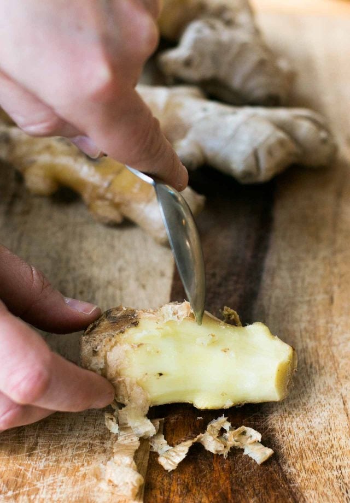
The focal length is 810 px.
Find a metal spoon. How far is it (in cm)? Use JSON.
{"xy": [182, 241], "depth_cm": 29.8}
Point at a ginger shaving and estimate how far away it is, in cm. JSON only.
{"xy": [213, 444], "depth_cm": 29.3}
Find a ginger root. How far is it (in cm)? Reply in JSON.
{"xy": [185, 361], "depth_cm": 29.8}
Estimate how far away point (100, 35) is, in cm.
23.7
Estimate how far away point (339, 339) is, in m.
0.34
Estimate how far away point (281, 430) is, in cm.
30.3
